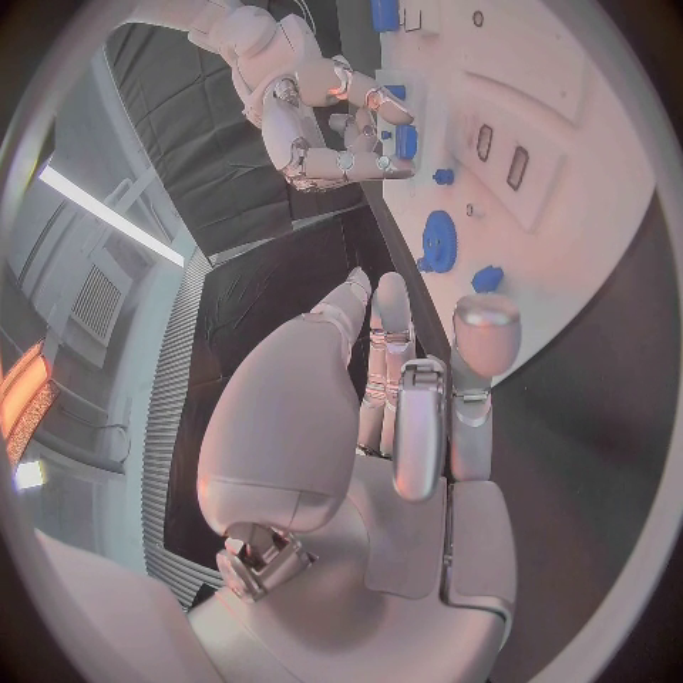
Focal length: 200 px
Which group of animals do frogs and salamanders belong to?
Frogs and salamanders are amphibians.
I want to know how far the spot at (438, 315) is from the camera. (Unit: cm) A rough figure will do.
26 cm
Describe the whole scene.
A fisheye view shows a pale robotic hand in the foreground, with another robotic hand reaching over a white table. Several blue parts, including a toothed round one, lie on the table. Dark sheeting and a long bright ceiling light are visible on the left.
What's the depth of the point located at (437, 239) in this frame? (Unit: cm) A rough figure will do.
19 cm
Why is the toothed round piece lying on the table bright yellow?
The toothed round piece on the table is actually blue, not yellow.
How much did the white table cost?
Can't tell from the photo.
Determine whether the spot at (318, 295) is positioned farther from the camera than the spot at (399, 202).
yes
